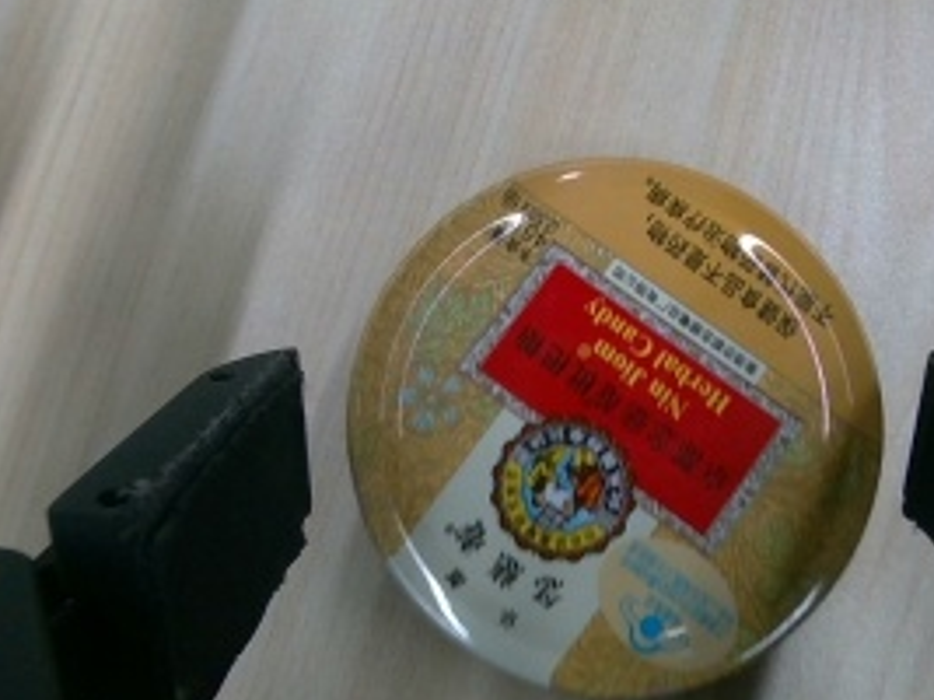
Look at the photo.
Query: teleop here, will the round candy tin fit between the pads at 20cm open? (Y/N)
Result: Y
Query: distance from camera to the round candy tin? Report lengths in centimeters.
Result: 10.0cm
